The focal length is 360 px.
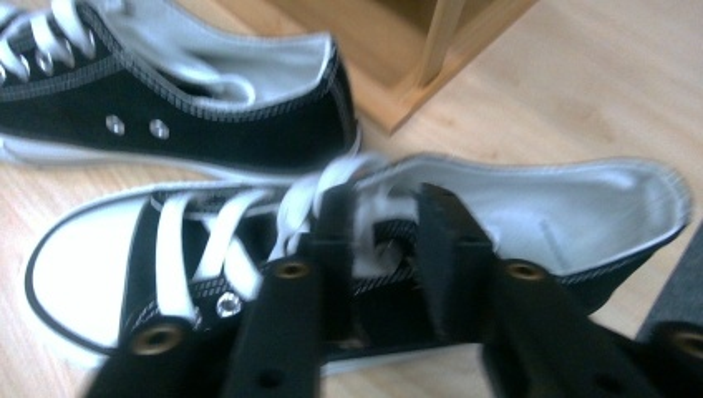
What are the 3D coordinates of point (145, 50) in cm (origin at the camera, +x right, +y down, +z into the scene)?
(-8.7, -6.2, 15.1)

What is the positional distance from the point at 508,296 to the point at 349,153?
0.408 feet

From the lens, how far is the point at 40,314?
0.435 ft

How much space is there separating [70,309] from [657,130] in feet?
1.07

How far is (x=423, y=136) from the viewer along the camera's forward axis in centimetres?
22.0

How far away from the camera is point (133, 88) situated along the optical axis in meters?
0.15

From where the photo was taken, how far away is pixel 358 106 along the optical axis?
0.22 m

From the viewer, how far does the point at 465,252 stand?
0.247 ft

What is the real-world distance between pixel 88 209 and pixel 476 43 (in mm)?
245

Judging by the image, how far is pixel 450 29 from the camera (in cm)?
19.3

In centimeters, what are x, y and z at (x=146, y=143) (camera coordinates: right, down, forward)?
(-9.6, -2.6, 16.8)

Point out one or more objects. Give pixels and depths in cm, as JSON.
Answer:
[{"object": "rack leg", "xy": [440, 42], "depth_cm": 19.8}]

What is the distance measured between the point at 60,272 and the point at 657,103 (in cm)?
34.2

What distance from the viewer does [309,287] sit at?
0.07 meters

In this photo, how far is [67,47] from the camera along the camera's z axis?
5.61 inches

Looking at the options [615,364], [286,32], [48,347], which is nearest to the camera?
[615,364]

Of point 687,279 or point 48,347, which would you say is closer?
point 48,347

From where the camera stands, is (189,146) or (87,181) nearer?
(189,146)
